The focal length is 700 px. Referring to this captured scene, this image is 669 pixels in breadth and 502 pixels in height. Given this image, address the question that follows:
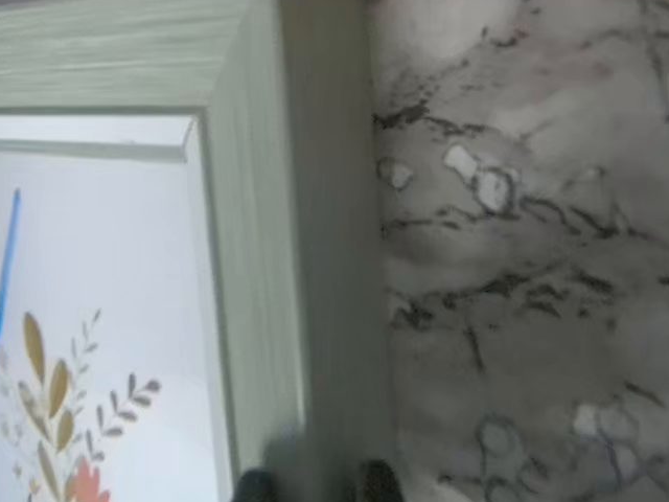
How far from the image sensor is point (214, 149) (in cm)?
9.2

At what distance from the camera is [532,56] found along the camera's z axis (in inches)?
3.07

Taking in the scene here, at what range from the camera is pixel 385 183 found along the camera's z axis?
95mm

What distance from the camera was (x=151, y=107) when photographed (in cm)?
9.9

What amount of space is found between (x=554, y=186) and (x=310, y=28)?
0.03m

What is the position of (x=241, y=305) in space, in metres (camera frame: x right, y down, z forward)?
(-0.012, 0.006, 0.096)

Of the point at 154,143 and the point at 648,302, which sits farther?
the point at 154,143

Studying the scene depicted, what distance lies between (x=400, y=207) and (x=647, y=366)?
3.3cm

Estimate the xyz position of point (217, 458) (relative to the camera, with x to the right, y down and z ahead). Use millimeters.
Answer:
(-17, 27, 110)

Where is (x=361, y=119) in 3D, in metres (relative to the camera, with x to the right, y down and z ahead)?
(0.003, -0.016, 0.091)

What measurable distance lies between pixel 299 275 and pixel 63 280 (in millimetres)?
63

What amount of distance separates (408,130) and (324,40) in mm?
15

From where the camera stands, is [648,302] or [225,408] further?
[225,408]

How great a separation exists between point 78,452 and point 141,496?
0.02 meters

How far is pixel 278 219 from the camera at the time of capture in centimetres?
8.9

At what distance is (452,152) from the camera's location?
0.287ft

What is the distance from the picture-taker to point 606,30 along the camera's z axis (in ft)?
0.24

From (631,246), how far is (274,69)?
0.146 ft

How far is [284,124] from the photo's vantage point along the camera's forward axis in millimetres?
84

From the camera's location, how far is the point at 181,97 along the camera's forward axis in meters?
0.09
